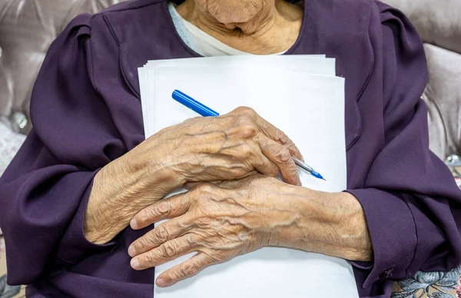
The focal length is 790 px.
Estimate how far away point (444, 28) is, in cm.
93.2
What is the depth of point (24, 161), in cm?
77.1
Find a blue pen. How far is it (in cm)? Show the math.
Pixel: (213, 113)
Edge pixels: (173, 93), (323, 179)
Apparent size = √((323 - 173)² + (179 - 93)²) = 173 px
True size ≈ 15.5 cm
Depth = focal length × true size / apparent size = 790 × 15.5 / 173 = 70.8 cm
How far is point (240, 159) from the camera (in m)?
0.66
